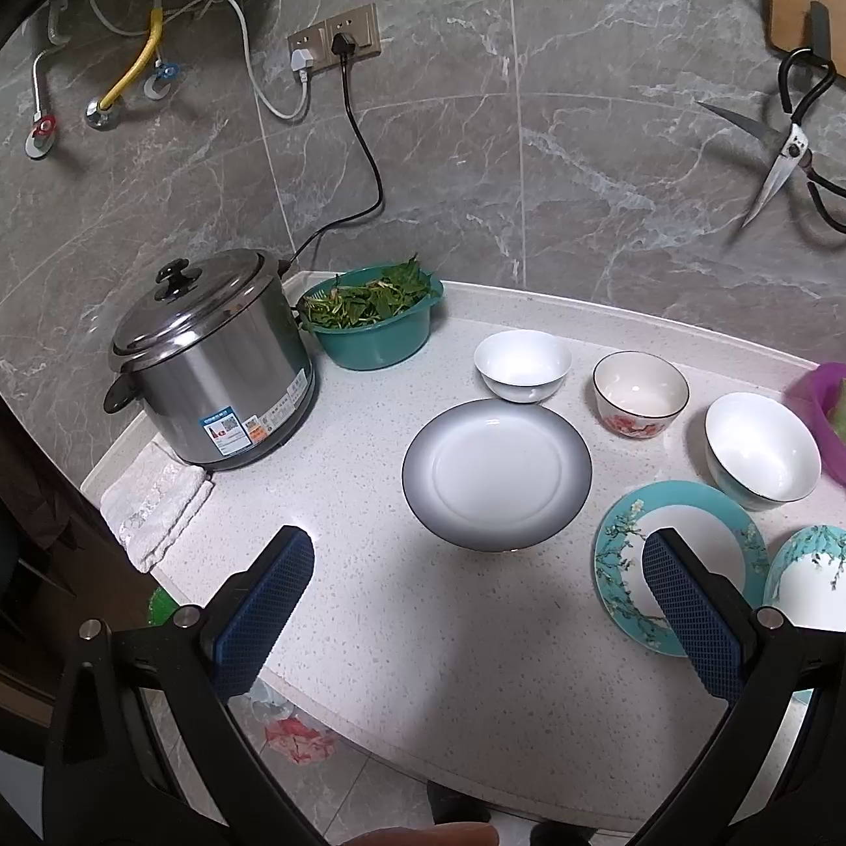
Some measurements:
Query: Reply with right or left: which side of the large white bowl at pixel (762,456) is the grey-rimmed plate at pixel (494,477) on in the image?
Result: Left.
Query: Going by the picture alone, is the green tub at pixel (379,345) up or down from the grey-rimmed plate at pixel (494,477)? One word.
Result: Up.
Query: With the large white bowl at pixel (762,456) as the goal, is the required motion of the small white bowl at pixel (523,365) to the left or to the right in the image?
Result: Right.
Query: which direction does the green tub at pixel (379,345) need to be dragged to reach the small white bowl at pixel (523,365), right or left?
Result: Right.
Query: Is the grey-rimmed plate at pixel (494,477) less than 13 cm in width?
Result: Nope.
